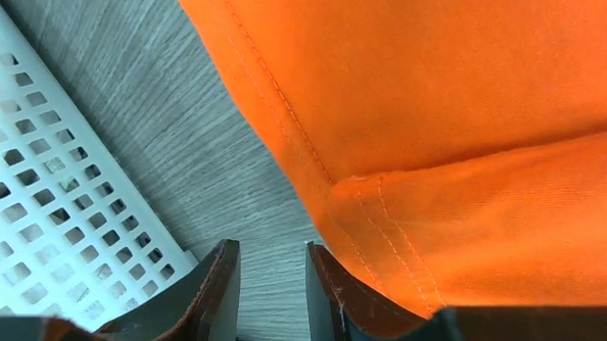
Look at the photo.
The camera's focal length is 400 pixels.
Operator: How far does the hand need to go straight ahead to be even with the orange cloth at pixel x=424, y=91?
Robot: Approx. 0.006 m.
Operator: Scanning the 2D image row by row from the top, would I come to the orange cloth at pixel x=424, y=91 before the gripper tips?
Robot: Yes.
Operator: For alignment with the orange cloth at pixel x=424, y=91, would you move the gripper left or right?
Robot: Right.
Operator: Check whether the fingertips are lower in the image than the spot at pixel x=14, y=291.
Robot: No.
